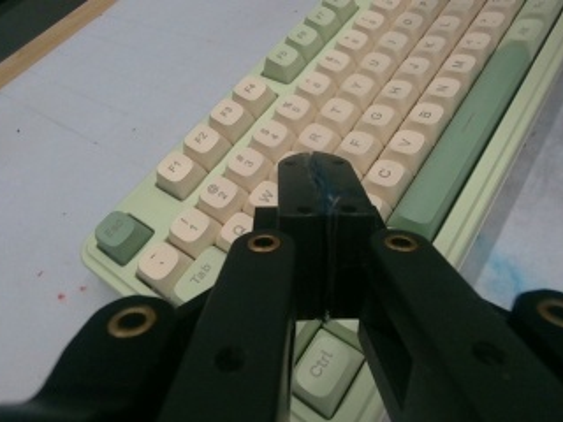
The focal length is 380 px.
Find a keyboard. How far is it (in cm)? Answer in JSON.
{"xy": [403, 83], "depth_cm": 18.4}
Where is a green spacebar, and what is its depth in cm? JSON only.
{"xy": [423, 206], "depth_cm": 14.7}
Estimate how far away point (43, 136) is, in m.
0.278
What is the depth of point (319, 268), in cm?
8.7
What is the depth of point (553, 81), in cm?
18.5
